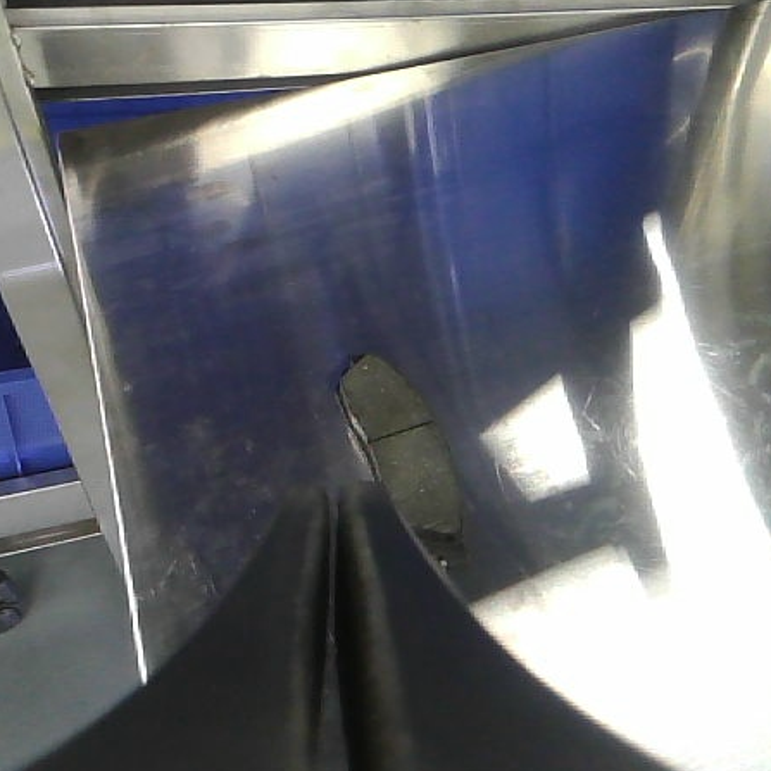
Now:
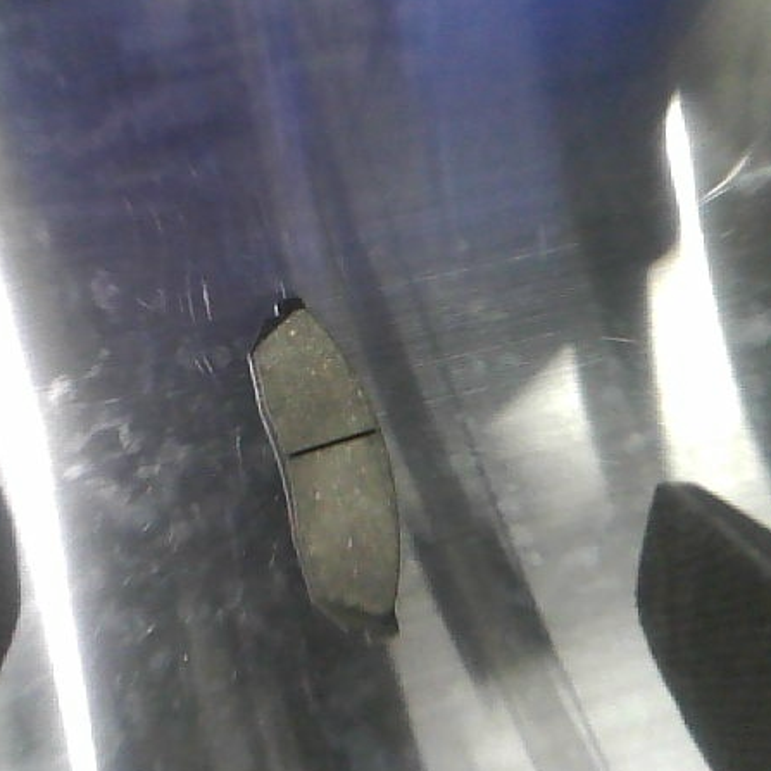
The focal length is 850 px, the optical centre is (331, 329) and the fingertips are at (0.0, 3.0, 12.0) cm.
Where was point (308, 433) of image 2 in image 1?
[384, 426]
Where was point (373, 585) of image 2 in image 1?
[442, 516]
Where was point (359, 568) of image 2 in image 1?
[431, 505]
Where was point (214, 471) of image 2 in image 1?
[315, 463]
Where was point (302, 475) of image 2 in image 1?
[382, 451]
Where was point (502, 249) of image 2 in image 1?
[512, 318]
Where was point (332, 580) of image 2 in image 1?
[411, 513]
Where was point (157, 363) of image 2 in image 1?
[268, 402]
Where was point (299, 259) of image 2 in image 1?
[362, 332]
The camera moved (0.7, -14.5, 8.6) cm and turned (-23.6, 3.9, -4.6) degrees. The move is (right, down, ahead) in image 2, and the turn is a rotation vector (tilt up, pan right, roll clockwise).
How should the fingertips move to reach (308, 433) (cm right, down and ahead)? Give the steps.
In image 1: (384, 426)
Lens distortion: small
Without the rotation = (384, 426) rotated by (23.6, -3.9, 4.6) degrees = (333, 70)
Shift in y = 70 - 433 = -363 px
Pixels from centre = 70 - 329 = -259 px
Depth = (focal length * move down - pixels from centre * move ahead) / shift = (850 * (-14.5) - (-259) * 8.6) / (-363) = (-12325 - (-2227.4)) / (-363) = -10097.6 / (-363) = 27.8 cm
Right of the camera = (x - centre x) * depth / focal length = (308 - 331) * 27.8 / 850 = -0.8 cm
Down from the camera = (y - centre y) * depth / focal length = (433 - 329) * 27.8 / 850 = 3.4 cm
From the fingertips = (right, down, depth) - fingertips = (-0.8, 3.4, 27.8) - (0.0, 3.0, 12.0) = (-0.8, 0.4, 15.8) cm
Between the fingers? no
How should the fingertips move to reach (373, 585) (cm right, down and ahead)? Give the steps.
In image 1: (442, 516)
Lens distortion: small
Without the rotation = (442, 516) rotated by (23.6, -3.9, 4.6) degrees = (381, 167)
Shift in y = 167 - 585 = -418 px
Pixels from centre = 167 - 329 = -162 px
Depth = (focal length * move down - pixels from centre * move ahead) / shift = (850 * (-14.5) - (-162) * 8.6) / (-418) = (-12325 - (-1393.2)) / (-418) = -10931.8 / (-418) = 26.2 cm
Right of the camera = (x - centre x) * depth / focal length = (373 - 331) * 26.2 / 850 = 1.3 cm
Down from the camera = (y - centre y) * depth / focal length = (585 - 329) * 26.2 / 850 = 7.9 cm
From the fingertips = (right, down, depth) - fingertips = (1.3, 7.9, 26.2) - (0.0, 3.0, 12.0) = (1.3, 4.9, 14.2) cm
Between the fingers? no
